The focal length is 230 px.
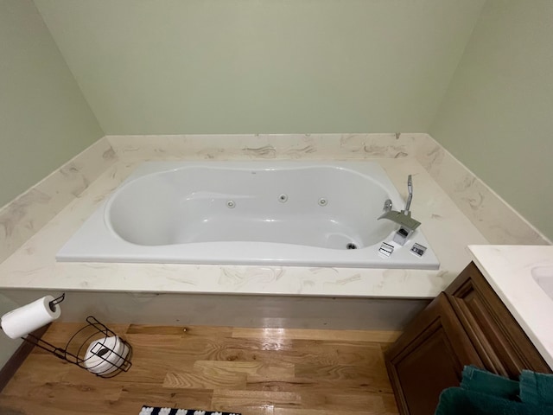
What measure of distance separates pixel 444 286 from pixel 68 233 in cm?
158

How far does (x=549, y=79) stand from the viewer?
72cm

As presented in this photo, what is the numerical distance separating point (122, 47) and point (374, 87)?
1.32 m

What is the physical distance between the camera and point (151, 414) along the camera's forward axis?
874 millimetres

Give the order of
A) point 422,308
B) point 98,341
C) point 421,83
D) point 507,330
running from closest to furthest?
1. point 507,330
2. point 422,308
3. point 98,341
4. point 421,83

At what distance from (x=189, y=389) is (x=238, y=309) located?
1.27 ft

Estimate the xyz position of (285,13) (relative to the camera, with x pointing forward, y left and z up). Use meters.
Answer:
(1.04, -0.04, 0.89)

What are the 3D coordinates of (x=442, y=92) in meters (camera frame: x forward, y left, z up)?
(1.21, -0.89, 0.62)

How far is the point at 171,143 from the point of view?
1466mm

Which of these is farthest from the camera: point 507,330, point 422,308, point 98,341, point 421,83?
point 421,83

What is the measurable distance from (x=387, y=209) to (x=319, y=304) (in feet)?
1.95

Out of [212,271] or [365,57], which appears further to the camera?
[365,57]

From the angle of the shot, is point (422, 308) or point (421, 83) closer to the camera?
point (422, 308)

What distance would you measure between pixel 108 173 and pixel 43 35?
2.29 feet

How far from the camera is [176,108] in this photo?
4.37ft

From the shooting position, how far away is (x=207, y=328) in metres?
1.11

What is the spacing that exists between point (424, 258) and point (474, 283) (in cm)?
30

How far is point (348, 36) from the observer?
1.09 meters

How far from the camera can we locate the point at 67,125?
121 cm

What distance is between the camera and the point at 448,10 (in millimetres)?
997

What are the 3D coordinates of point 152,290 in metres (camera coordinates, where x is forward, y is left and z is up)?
(0.83, 0.45, -0.30)

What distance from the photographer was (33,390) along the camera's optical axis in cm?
96

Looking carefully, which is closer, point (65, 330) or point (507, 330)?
point (507, 330)
